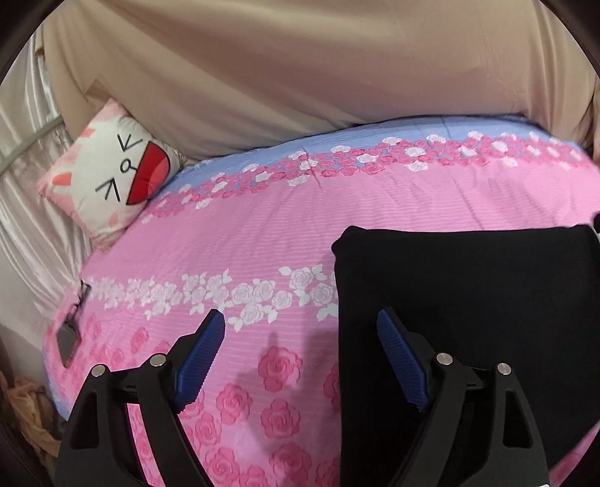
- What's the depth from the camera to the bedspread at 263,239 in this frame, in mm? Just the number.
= 291
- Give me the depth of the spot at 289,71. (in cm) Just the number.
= 32.9
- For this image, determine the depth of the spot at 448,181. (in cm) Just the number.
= 27.0
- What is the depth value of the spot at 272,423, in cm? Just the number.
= 13.9
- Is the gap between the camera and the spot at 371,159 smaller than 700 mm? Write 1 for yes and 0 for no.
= 1
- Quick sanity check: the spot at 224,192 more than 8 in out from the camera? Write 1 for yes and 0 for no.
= 1
